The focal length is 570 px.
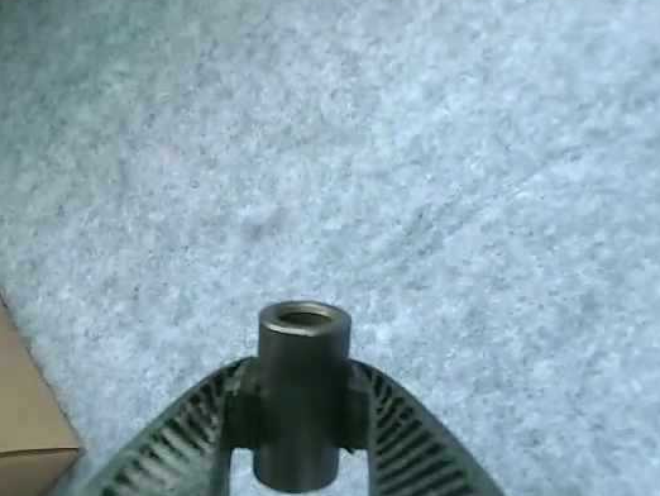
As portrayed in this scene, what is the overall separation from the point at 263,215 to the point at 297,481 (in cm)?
10.1

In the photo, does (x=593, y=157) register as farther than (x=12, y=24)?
No

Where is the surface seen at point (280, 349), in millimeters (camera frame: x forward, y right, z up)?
(107, -9, -19)

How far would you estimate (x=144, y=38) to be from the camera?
237 millimetres

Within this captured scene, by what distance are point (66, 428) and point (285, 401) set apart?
12.7 centimetres

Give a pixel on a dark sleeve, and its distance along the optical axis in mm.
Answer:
(305, 343), 105 mm

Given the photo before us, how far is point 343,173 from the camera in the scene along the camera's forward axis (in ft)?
0.61

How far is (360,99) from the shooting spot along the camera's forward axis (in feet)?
0.63

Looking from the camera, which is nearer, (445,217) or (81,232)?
(445,217)

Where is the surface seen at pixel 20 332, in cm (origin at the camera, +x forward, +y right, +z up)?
(22.1, -11.9, -3.3)

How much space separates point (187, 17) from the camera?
0.23 meters

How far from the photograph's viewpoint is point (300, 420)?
0.11 meters

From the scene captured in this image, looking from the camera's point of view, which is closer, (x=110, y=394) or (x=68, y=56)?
(x=110, y=394)

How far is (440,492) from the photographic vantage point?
0.277 ft

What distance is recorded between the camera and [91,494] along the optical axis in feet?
0.27

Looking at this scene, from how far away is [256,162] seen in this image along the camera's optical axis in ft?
0.66

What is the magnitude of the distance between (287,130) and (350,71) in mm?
29

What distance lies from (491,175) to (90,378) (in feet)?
0.50
